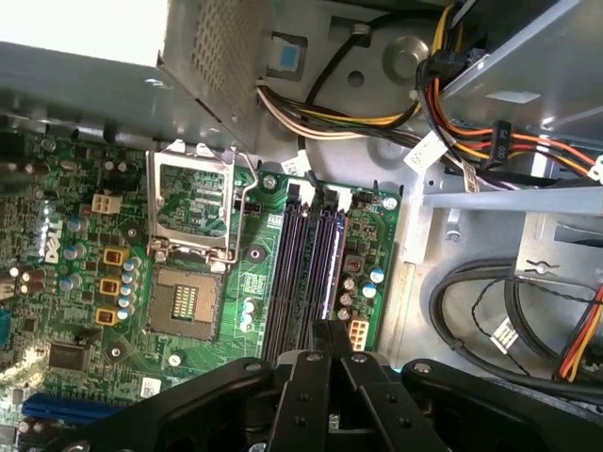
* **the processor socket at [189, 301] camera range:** 23 cm.
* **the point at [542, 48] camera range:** 12 cm.
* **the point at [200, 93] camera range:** 11 cm.
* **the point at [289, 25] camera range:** 22 cm.
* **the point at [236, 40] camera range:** 14 cm.
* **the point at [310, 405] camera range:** 9 cm.
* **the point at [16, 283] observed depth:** 22 cm.
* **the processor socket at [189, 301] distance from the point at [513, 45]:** 20 cm.
